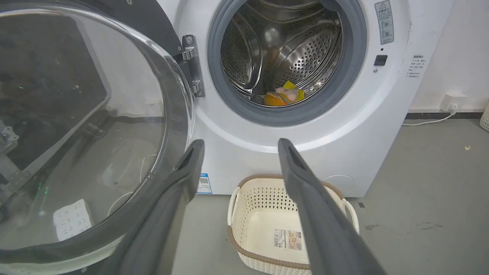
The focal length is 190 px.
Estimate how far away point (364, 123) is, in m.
0.461
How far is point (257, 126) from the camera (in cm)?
51.5
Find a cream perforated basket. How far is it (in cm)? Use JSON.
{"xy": [264, 220], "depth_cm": 61.5}
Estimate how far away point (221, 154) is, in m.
0.559
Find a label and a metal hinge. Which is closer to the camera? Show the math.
Label: at (387, 29), depth ~ 35.6 cm
Metal hinge: at (191, 54), depth ~ 39.9 cm
Compare the depths: 35.6 < 39.9
Closer: label
